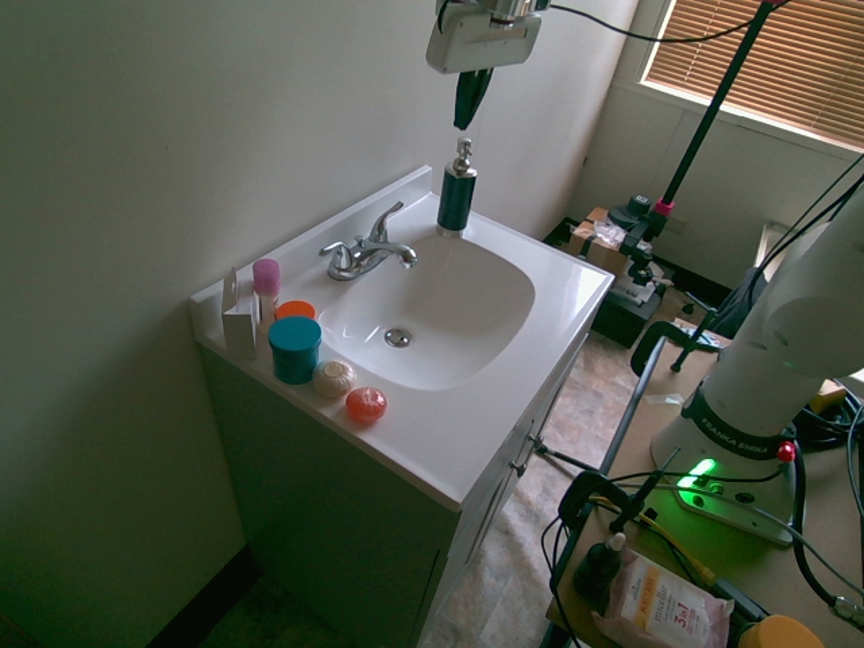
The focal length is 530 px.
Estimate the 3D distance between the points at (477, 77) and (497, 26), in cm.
8.0
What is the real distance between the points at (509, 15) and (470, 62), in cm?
7.7
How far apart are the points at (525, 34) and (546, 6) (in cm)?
4.7
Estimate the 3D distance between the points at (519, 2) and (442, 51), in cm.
11.9
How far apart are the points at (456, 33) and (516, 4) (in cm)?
8.9
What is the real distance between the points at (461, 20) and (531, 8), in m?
0.119
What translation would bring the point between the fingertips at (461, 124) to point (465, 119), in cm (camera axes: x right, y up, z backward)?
0.5, 0.1, 2.1
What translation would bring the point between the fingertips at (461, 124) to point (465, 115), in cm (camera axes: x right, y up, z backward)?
0.5, 0.5, 2.6
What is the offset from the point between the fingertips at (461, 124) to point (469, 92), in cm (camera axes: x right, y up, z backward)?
0.9, 2.8, 5.7
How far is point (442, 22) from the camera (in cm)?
68.9
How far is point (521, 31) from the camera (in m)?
0.790
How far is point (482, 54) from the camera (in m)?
0.759
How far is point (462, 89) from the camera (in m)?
0.812
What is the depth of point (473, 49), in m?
0.739
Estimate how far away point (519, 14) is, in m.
0.718
